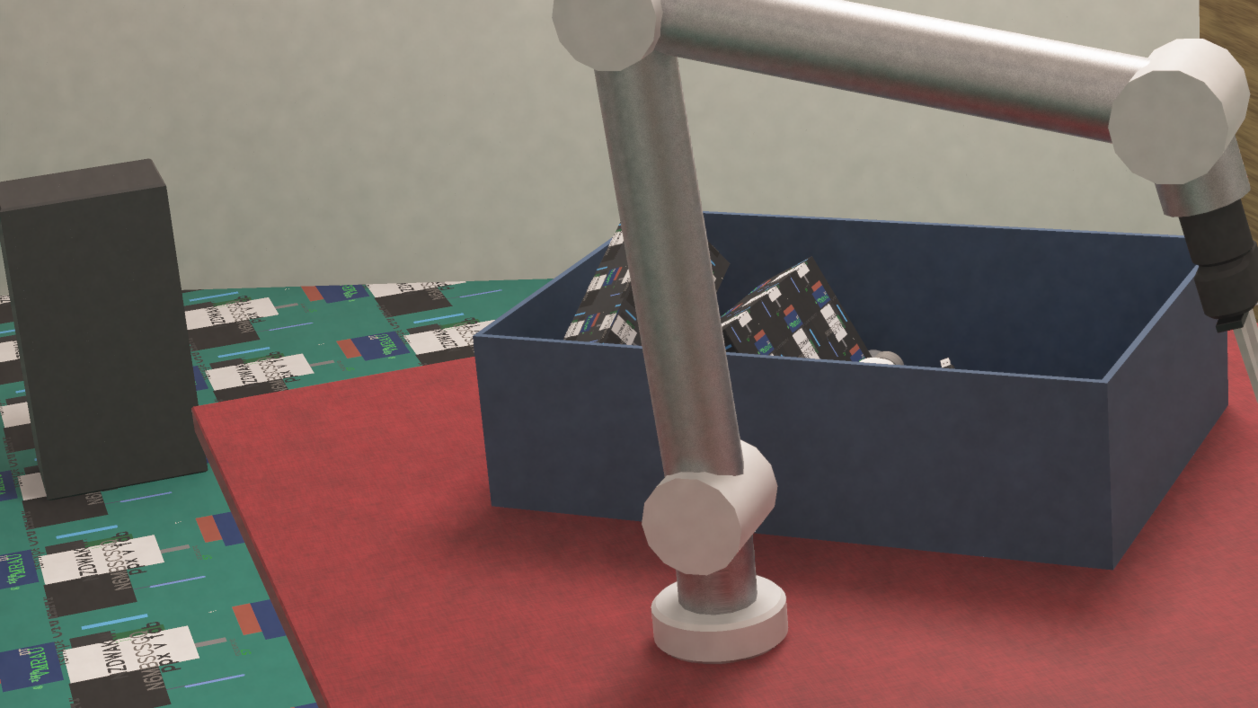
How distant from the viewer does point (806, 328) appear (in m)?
2.674

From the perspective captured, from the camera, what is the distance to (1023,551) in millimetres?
2446

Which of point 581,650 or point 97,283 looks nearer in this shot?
point 581,650

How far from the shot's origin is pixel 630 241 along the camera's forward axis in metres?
2.232

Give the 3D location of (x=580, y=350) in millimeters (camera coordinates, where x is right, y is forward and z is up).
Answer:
(-44, 2569, 3)

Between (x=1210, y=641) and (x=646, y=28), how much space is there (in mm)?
669

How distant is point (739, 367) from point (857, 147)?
303.2 centimetres

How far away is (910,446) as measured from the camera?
8.064 ft

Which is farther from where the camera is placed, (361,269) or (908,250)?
(361,269)

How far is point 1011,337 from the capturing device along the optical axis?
9.248 feet

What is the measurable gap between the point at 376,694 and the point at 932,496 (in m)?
0.517

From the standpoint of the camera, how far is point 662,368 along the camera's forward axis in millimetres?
2255

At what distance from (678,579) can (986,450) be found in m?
0.300

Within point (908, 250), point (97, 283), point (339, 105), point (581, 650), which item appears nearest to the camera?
point (581, 650)

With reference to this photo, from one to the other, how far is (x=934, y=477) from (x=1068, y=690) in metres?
0.301

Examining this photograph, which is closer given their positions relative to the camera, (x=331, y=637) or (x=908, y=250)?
(x=331, y=637)

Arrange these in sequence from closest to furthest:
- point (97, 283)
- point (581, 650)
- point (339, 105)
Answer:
point (581, 650)
point (97, 283)
point (339, 105)

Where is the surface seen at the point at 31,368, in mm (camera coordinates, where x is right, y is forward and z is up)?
(-988, 4693, -25)

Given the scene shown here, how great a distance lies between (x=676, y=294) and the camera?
2.231 m

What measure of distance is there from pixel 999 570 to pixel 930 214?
10.243 ft

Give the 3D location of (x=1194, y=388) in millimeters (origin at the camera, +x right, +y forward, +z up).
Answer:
(523, 2627, -32)

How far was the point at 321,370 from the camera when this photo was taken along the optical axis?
5.280 metres

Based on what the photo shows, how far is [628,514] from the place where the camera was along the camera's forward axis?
2.607 metres
